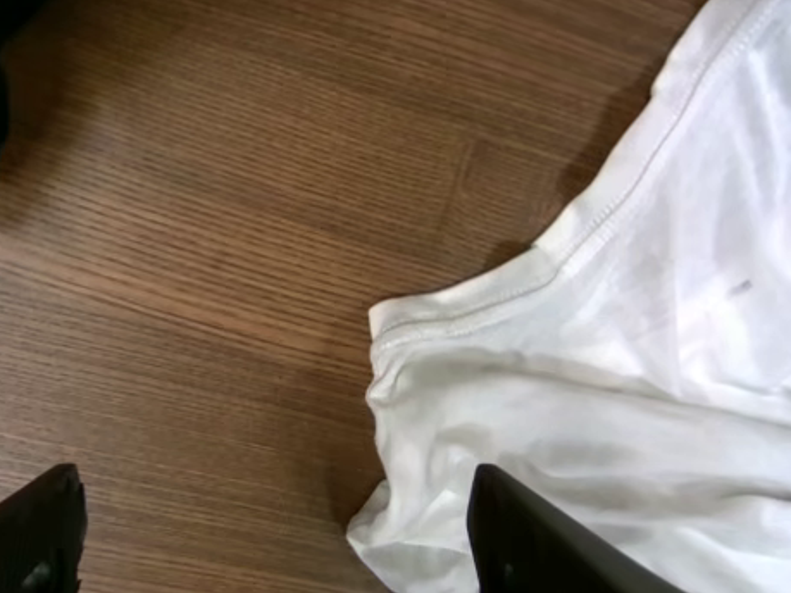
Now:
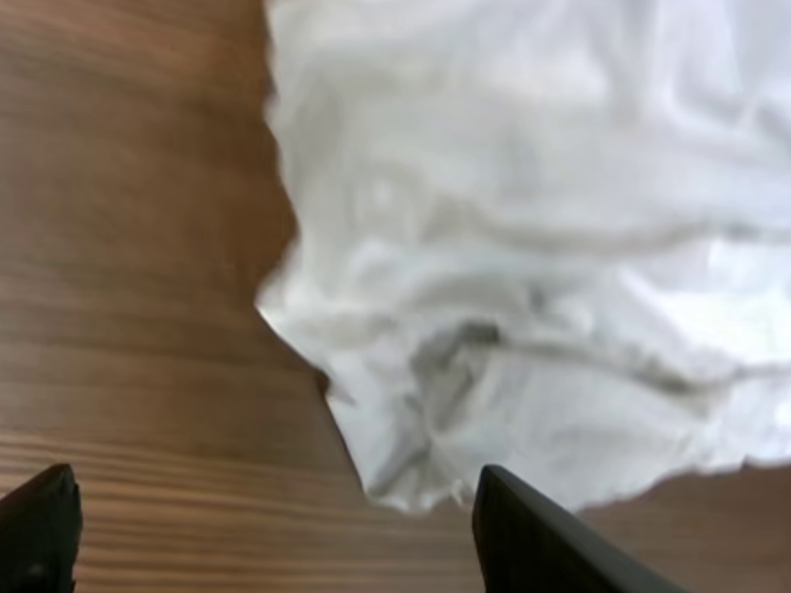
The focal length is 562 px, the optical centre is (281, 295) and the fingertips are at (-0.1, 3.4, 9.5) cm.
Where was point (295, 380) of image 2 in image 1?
out of view
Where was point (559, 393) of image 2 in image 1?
out of view
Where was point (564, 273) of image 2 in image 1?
[615, 524]
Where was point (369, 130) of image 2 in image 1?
[445, 404]
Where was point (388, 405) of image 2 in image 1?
out of view
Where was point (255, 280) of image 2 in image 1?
[347, 516]
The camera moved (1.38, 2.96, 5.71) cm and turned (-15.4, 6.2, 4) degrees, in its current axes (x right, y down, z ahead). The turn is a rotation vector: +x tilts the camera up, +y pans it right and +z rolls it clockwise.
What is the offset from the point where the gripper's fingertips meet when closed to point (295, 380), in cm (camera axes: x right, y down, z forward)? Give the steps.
Same point in image 1: out of view, so can't triangulate
Estimated depth ≈ 19.9 cm
Right of the camera = (x − centre x) × depth / focal length = (295 − 281) × 19.9 / 562 = 0.5 cm
Down from the camera = (y − centre y) × depth / focal length = (380 − 295) × 19.9 / 562 = 3.0 cm
Offset = (right, down, depth) − fingertips = (0.5, 3.0, 19.9) − (-0.1, 3.4, 9.5) = (0.6, -0.4, 10.4) cm
Is that point where the fingertips would close? no
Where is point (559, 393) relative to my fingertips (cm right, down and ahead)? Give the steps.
Same point in image 1: out of view, so can't triangulate
Estimated depth ≈ 23.1 cm
Right of the camera = (x − centre x) × depth / focal length = (559 − 281) × 23.1 / 562 = 11.4 cm
Down from the camera = (y − centre y) × depth / focal length = (393 − 295) × 23.1 / 562 = 4.0 cm
Offset = (right, down, depth) − fingertips = (11.4, 4.0, 23.1) − (-0.1, 3.4, 9.5) = (11.5, 0.6, 13.6) cm
Is that point where the fingertips would close? no
